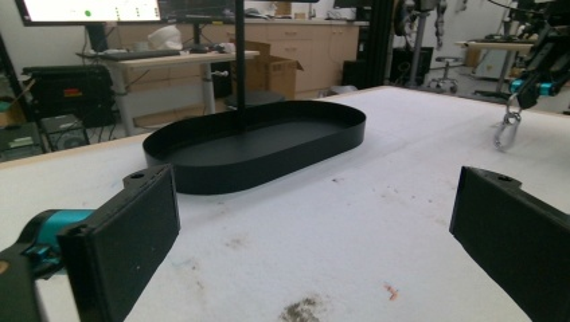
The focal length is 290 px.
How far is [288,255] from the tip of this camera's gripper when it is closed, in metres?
0.105

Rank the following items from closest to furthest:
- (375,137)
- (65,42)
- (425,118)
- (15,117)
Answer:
(375,137)
(425,118)
(15,117)
(65,42)

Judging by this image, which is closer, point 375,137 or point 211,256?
point 211,256

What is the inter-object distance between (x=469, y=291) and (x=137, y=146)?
38.0cm

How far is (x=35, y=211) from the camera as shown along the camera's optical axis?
24.7 centimetres

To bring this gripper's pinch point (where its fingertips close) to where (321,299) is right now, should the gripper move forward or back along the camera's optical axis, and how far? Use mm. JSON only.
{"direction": "forward", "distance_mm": 55}

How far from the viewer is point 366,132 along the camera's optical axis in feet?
1.435

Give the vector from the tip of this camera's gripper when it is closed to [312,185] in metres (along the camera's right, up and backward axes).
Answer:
(0.017, -0.017, -0.175)

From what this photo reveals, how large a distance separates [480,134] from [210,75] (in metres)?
1.848

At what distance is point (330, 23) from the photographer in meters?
2.908

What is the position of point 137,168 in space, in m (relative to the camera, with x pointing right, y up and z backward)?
(-0.164, -0.008, -0.323)

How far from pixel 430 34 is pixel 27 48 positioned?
163.85 inches

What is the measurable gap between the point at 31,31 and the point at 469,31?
4510mm

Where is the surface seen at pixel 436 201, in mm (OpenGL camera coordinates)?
(137, -37, -263)

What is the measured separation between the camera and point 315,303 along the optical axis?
0.166m

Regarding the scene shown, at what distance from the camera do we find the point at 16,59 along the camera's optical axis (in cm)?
234.2

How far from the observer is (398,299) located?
169 mm

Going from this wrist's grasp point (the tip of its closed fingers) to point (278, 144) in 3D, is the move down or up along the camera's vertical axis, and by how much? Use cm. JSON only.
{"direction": "up", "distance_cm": 3.0}

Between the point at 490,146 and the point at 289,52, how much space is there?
262.1cm

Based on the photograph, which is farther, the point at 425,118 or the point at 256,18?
the point at 256,18

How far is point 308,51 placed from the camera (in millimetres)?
2909

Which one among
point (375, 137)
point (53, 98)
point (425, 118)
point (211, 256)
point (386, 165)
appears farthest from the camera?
point (53, 98)

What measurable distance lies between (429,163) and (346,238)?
0.598 feet

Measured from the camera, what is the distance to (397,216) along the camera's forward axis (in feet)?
0.797

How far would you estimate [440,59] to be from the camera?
11.545ft

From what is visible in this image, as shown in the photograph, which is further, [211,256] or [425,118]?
[425,118]

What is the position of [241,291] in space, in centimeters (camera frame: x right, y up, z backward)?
(-2.6, -7.8, -17.3)
